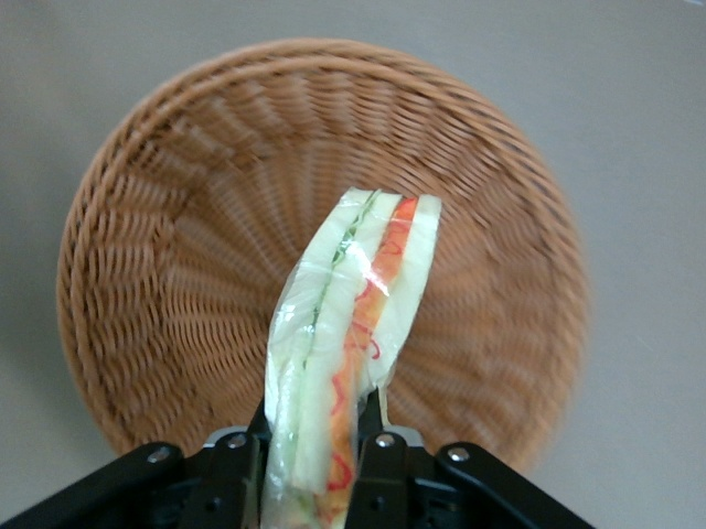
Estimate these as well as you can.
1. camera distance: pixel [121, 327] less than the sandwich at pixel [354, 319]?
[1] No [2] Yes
1
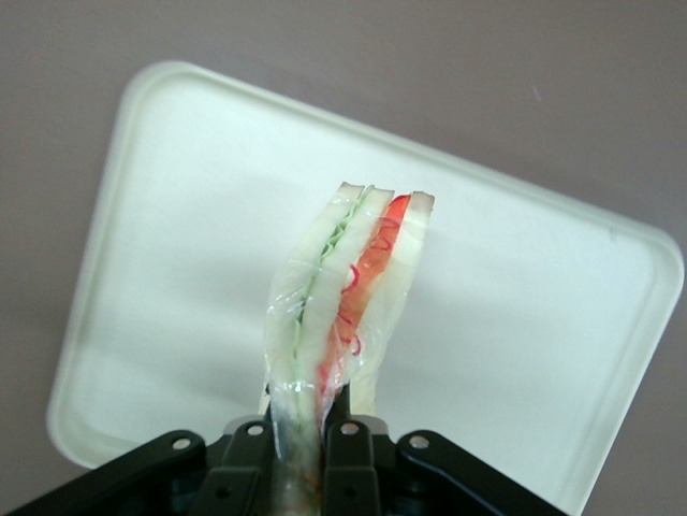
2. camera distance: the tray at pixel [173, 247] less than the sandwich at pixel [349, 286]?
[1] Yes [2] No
2
